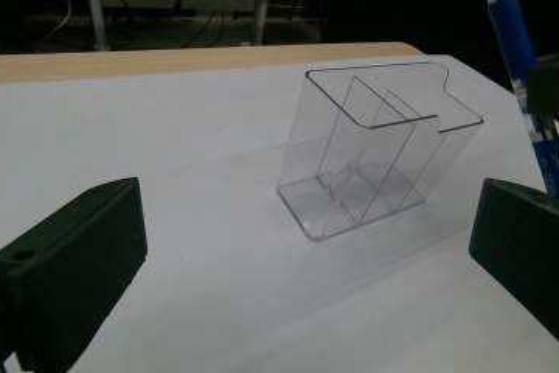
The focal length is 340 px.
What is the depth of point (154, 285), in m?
0.199
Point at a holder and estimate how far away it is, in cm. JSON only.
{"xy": [382, 132], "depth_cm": 18.2}
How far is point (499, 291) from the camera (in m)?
0.246
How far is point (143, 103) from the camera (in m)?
0.319
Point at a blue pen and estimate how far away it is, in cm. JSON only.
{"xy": [506, 14], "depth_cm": 15.5}
